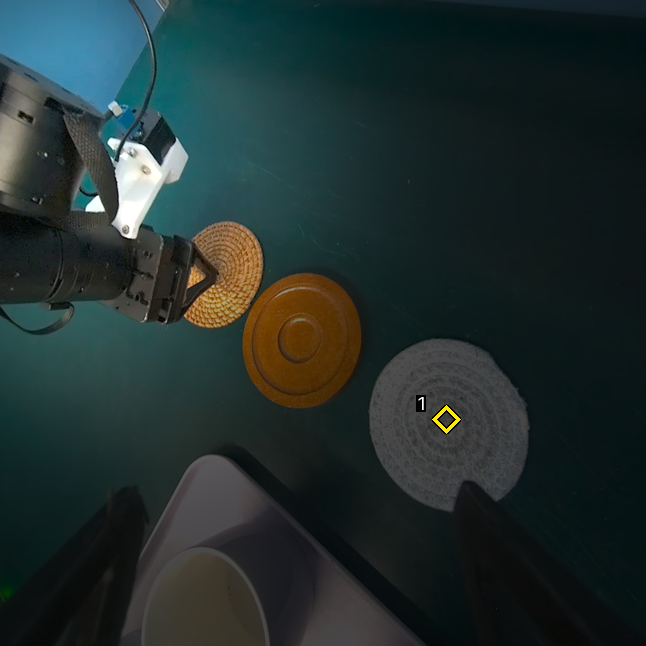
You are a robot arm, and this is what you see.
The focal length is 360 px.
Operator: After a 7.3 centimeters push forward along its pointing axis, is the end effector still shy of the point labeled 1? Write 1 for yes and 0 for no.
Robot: 1
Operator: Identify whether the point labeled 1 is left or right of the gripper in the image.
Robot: right
